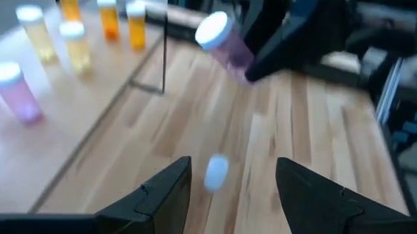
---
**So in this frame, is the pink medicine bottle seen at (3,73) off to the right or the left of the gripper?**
left

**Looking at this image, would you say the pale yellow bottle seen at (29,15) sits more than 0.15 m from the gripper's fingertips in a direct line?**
Yes.

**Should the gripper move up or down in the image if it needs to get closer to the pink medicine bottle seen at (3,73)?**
up

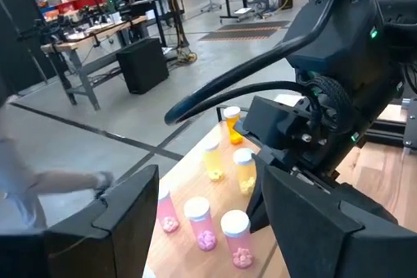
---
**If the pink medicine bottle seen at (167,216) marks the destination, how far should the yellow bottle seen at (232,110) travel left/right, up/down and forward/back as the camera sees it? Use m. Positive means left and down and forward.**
0.096, 0.136, -0.114

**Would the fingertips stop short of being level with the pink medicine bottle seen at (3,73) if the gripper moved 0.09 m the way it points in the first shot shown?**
Yes.

